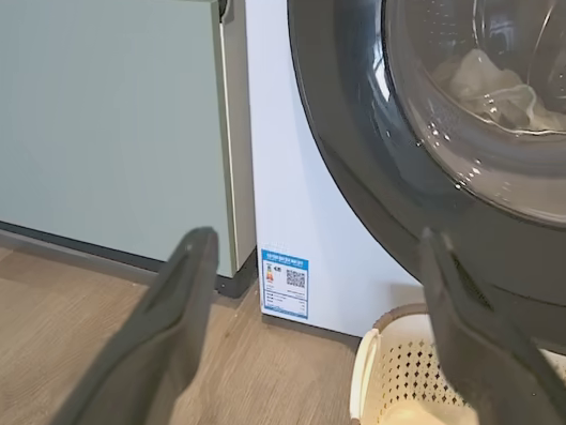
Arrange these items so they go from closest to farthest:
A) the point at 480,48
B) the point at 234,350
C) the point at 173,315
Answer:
the point at 173,315 → the point at 480,48 → the point at 234,350

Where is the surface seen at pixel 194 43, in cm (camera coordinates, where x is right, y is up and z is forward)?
(-9.7, 18.5, 56.6)

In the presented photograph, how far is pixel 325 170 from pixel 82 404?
1.759ft

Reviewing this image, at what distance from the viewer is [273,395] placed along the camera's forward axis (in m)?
0.707

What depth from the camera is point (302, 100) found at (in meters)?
0.527

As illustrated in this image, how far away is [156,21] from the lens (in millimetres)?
568

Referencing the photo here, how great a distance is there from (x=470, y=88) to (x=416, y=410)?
0.401m

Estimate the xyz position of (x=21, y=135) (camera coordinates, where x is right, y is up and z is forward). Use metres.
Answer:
(-0.379, 0.112, 0.777)

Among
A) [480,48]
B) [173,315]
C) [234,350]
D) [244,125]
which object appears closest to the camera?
[173,315]

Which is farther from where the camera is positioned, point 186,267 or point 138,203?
point 138,203

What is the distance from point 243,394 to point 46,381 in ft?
0.931

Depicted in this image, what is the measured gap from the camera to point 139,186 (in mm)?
737

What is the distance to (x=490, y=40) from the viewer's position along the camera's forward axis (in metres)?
0.471

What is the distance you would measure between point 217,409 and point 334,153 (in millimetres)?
376

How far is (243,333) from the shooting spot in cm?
80.3

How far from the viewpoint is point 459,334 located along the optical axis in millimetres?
77

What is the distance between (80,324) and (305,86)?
0.569 m

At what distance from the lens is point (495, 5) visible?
45.2cm

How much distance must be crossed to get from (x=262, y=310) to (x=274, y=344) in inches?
1.99

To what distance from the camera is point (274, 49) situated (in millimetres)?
533

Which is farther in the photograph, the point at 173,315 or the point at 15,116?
the point at 15,116

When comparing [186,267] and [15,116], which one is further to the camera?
[15,116]

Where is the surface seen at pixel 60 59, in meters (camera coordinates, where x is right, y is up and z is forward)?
(-0.278, 0.192, 0.658)
